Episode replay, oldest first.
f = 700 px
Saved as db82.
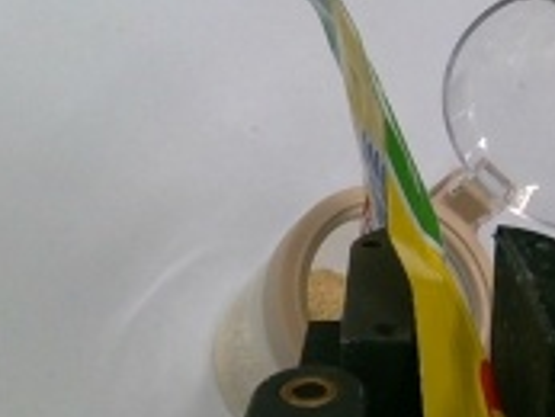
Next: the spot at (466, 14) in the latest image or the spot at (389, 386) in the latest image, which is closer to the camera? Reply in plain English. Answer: The spot at (389, 386) in the latest image is closer.
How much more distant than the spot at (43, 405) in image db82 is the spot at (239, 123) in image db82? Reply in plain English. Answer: 0.070 m farther.
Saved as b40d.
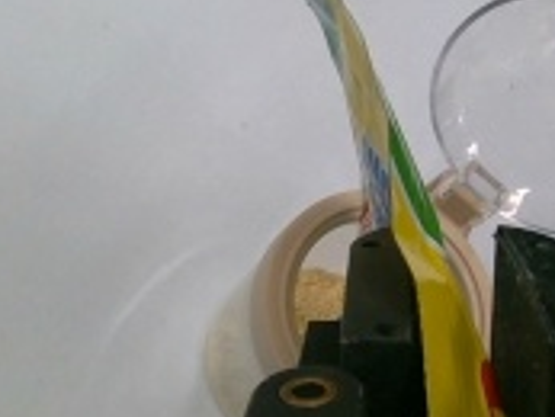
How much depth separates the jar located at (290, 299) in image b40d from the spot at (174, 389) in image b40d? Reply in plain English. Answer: 0.071 m behind.
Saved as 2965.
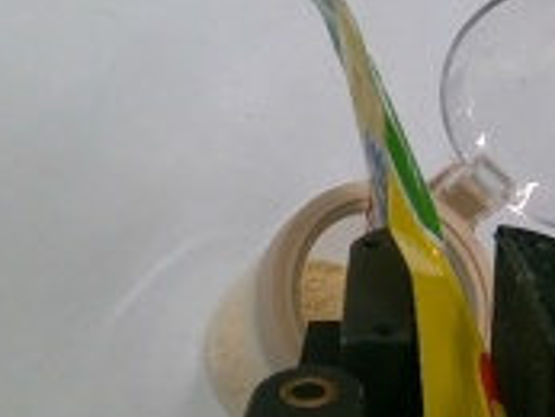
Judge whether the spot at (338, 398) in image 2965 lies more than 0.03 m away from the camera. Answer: Yes
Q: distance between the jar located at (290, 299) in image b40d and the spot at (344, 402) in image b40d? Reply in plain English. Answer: Estimated: 0.134 m.
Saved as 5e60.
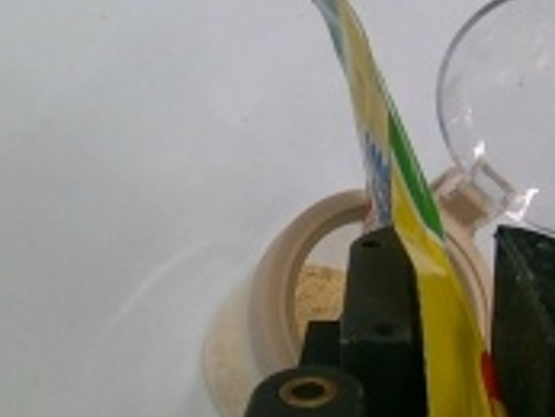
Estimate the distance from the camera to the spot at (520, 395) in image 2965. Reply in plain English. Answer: Depth: 0.083 m.
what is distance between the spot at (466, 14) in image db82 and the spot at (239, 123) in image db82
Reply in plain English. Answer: Just about 0.163 m.
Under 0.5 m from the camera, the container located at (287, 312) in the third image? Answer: Yes
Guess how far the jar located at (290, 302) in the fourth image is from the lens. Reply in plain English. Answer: The depth is 0.201 m.
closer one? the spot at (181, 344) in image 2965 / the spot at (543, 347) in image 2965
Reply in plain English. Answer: The spot at (543, 347) in image 2965 is closer.
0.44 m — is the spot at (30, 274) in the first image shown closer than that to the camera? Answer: Yes
